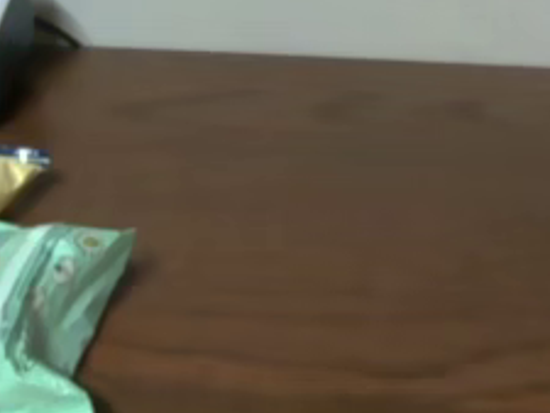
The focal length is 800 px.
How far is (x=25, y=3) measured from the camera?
545 mm

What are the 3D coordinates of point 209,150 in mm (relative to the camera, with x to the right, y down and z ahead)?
(-40, -35, 487)

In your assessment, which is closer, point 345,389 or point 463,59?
point 345,389

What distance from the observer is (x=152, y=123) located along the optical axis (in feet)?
1.693

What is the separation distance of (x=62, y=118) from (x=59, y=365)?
240mm

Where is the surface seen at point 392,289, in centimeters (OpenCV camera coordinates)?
(5.6, 3.9, 37.9)

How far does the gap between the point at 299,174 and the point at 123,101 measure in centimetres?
14.8

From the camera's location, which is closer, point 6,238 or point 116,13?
point 6,238

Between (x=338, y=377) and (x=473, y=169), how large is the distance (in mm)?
194

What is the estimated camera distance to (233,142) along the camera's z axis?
49.6 cm

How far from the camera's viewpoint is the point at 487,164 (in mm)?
479

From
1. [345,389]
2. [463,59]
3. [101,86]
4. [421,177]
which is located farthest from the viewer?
[463,59]

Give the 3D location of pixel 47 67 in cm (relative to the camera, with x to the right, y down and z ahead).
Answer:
(-16.9, -10.4, 58.7)

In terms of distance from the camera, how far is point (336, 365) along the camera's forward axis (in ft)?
1.107

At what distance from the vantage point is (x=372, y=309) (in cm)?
36.7

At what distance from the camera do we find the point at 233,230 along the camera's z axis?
16.41 inches

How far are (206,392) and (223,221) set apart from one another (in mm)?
121

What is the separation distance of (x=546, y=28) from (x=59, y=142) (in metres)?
0.367

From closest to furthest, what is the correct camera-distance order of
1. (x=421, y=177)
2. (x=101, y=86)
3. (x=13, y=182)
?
(x=13, y=182), (x=421, y=177), (x=101, y=86)

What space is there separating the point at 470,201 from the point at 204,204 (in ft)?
0.488

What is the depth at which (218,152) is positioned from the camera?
1.587 feet

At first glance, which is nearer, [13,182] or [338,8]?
[13,182]

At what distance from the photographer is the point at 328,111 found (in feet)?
1.756
